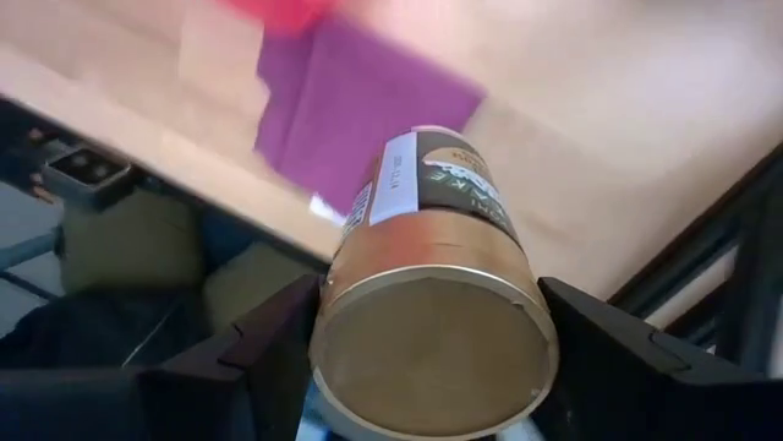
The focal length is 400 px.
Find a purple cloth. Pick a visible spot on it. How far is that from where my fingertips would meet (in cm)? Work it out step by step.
Where the fingertips would meet: pixel (431, 290), depth ≈ 10.9 cm
Purple cloth: pixel (355, 90), depth ≈ 24.4 cm
Forward = object depth - fingertip depth = 24.4 - 10.9 = 13.5 cm
Right of the fingertips ≈ -3.4 cm
Down from the fingertips ≈ -10.0 cm
Total distance = sqrt(forward^2 + right^2 + down^2) = sqrt(13.5^2 + (-3.4)^2 + (-10.0)^2) = 17.1 cm
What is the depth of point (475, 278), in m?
0.080
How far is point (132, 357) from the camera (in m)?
0.570
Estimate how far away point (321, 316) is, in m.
0.087
